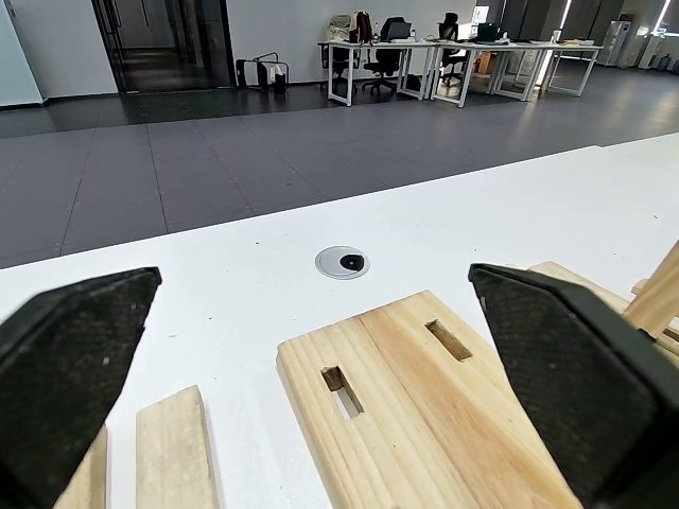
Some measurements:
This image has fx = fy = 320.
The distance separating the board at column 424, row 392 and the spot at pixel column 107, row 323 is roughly 18.7 centimetres.
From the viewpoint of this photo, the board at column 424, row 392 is 20.9 centimetres away.
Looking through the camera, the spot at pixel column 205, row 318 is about 29.7 centimetres away.
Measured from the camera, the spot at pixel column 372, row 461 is 17.5 centimetres away.
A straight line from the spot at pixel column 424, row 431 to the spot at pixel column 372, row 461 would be 3.6 centimetres long.
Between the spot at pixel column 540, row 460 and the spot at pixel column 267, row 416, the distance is 16.5 centimetres.
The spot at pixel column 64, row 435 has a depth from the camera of 6.0 centimetres.
